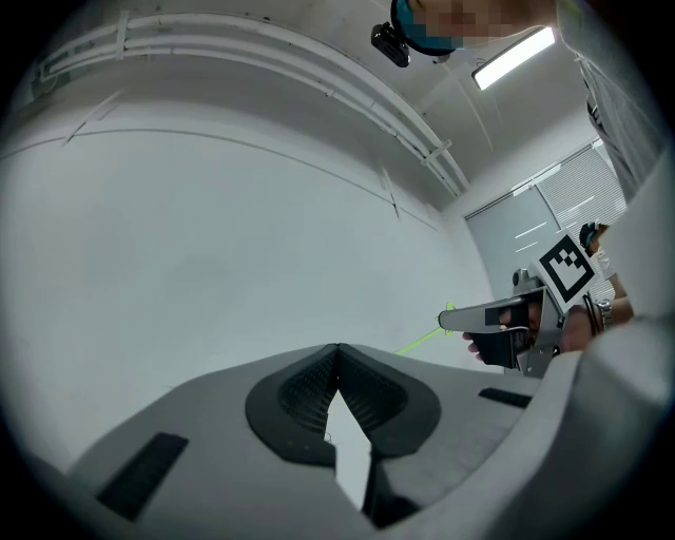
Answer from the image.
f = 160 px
Seen from the camera, the point at (311, 218) lies at a depth of 0.7m.
The distance from the point at (396, 326) to the point at (311, 218) is 0.7m.
The distance from the camera to the point at (430, 212) is 1.8m.
The camera sees the point at (369, 141) at a depth of 1.5m.
The vector from the point at (215, 289) to the point at (367, 184) has a length of 1.3m.
